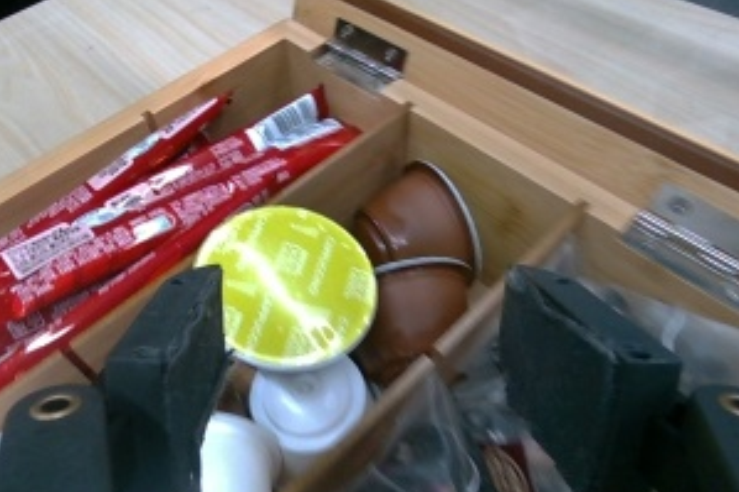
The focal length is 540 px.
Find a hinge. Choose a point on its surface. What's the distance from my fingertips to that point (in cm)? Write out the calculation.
Where the fingertips would meet: at (357, 297), depth ≈ 11.2 cm
Hinge: at (710, 248), depth ≈ 14.8 cm
Ahead = object depth - fingertip depth = 14.8 - 11.2 = 3.6 cm
Right of the fingertips ≈ 10.1 cm
Down from the fingertips ≈ -1.2 cm
Total distance = √(ahead² + right² + down²) = √(3.6² + 10.1² + (-1.2)²) = 10.8 cm
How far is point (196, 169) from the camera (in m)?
0.19
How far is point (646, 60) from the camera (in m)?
0.32
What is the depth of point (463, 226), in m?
0.18
